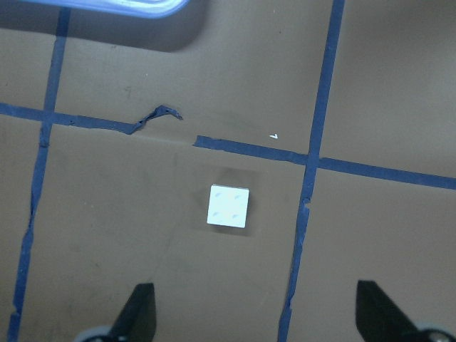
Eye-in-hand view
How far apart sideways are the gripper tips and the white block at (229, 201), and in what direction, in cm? left 1.3
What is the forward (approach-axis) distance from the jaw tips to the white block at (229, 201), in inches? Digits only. 4.6
